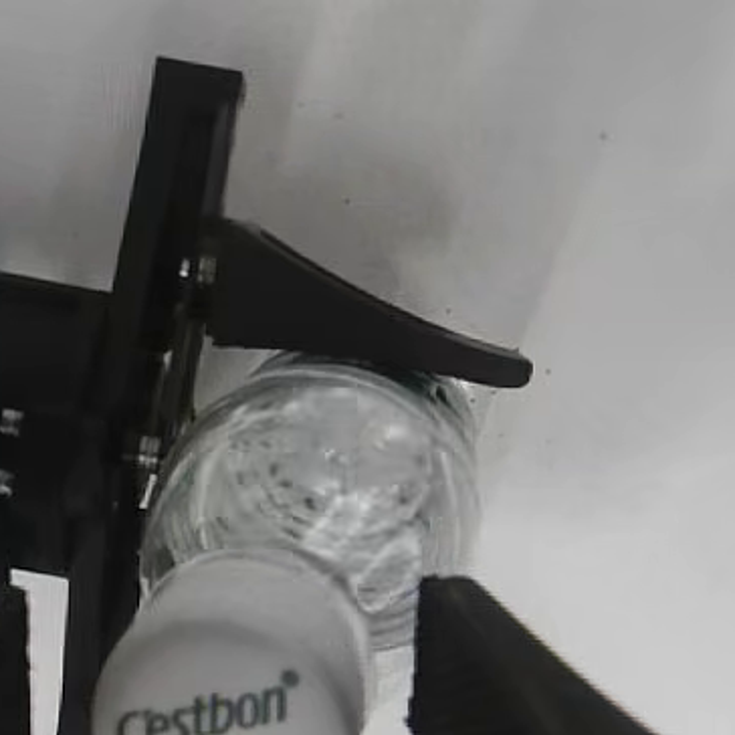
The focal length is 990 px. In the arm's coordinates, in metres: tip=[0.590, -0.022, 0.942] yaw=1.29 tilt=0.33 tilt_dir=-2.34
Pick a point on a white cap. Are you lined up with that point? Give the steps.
White cap: pixel (231, 707)
Going straight down, the gripper lands at: (223, 655)
Error right in the picture: about 0.003 m
Error up in the picture: about -0.001 m
Picture right, in the arm's axes = (cos(yaw), sin(yaw)) = (cos(1.29), sin(1.29)) = (0.277, 0.961)
Picture up, in the arm's axes = (-sin(yaw), cos(yaw)) = (-0.961, 0.277)
Move = error right * picture right + error up * picture up = 0.003 * (0.277, 0.961) + (-0.001) * (-0.961, 0.277) = (0.002, 0.003) m
Goal = tip + move = (0.590, -0.022) + (0.002, 0.003) = (0.592, -0.019) m
Length of the move = sqrt(0.002^2 + 0.003^2) = 0.004 m
Lined up (within 0.02 m)? 0.004 < 0.02, so yes
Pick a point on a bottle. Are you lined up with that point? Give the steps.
Bottle: pixel (320, 475)
Going straight down, the gripper lands at: (223, 655)
Error right in the picture: about 0.002 m
Error up in the picture: about 0.007 m
Picture right, in the arm's axes = (cos(yaw), sin(yaw)) = (cos(1.29), sin(1.29)) = (0.277, 0.961)
Picture up, in the arm's axes = (-sin(yaw), cos(yaw)) = (-0.961, 0.277)
Move = error right * picture right + error up * picture up = 0.002 * (0.277, 0.961) + 0.007 * (-0.961, 0.277) = (-0.006, 0.004) m
Goal = tip + move = (0.590, -0.022) + (-0.006, 0.004) = (0.584, -0.018) m
Length of the move = sqrt((-0.006)^2 + 0.004^2) = 0.007 m
Lined up (within 0.02 m)? 0.007 < 0.02, so yes
